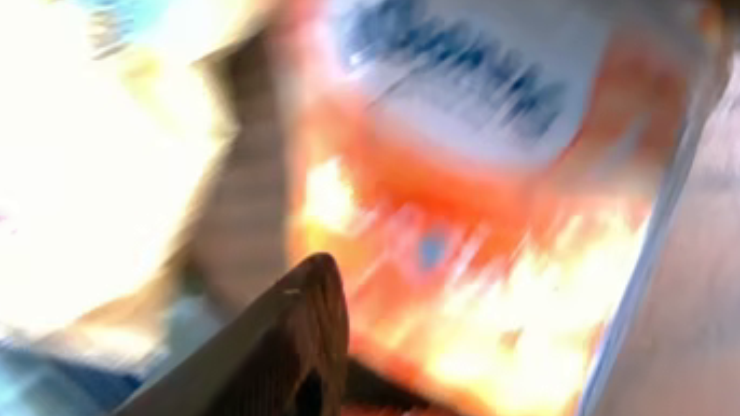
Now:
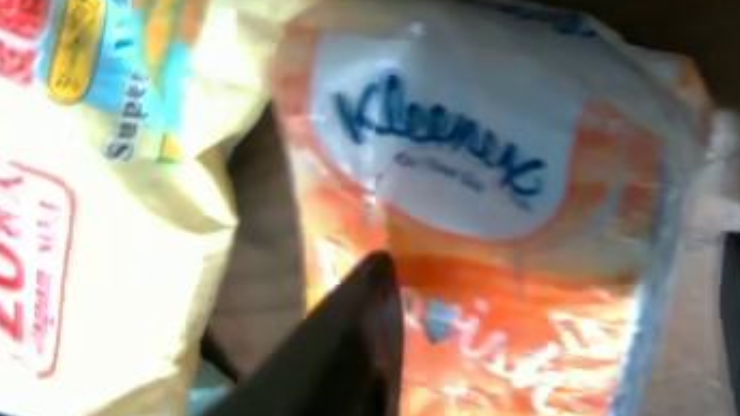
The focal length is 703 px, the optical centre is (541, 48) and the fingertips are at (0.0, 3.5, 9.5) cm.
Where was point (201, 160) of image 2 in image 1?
[196, 66]
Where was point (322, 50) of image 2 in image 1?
out of view
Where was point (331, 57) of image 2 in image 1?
out of view
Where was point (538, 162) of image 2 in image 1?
[566, 86]
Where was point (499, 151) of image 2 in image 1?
[527, 72]
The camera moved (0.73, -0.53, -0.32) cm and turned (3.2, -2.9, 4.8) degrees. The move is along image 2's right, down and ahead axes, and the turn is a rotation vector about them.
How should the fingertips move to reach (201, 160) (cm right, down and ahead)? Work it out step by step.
In image 1: (196, 66)
Lens distortion: small
With the camera's turn undone = (196, 66) rotated by (-3.2, 2.9, -4.8) degrees = (242, 131)
Parallax in x = 242 - 201 = 41 px
Pixels from centre = 242 - 541 = -299 px
Depth = (focal length × move right - pixels from centre × move ahead) / parallax = (703 × 0.73 - (-299) × (-0.32)) / 41 = (513.19 - 95.68) / 41 = 417.51 / 41 = 10.2 cm
Right of the camera = (x - centre x) × depth / focal length = (201 - 541) × 10.2 / 703 = -4.9 cm
Down from the camera = (y - centre y) × depth / focal length = (160 - 48) × 10.2 / 703 = 1.6 cm
Offset = (right, down, depth) - fingertips = (-4.9, 1.6, 10.2) - (0.0, 3.5, 9.5) = (-4.9, -1.9, 0.7) cm
Would the fingertips close on that exact spot? maybe
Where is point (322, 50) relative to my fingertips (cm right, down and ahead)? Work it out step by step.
In image 1: out of view, so can't triangulate
Depth by eye ≈ 9.2 cm
Right of the camera = (x - centre x) × depth / focal length = (322 - 541) × 9.2 / 703 = -2.9 cm
Down from the camera = (y - centre y) × depth / focal length = (50 - 48) × 9.2 / 703 = 0.0 cm
Offset = (right, down, depth) - fingertips = (-2.9, 0.0, 9.2) - (0.0, 3.5, 9.5) = (-2.9, -3.5, -0.3) cm
Would the fingertips close on that exact spot? no
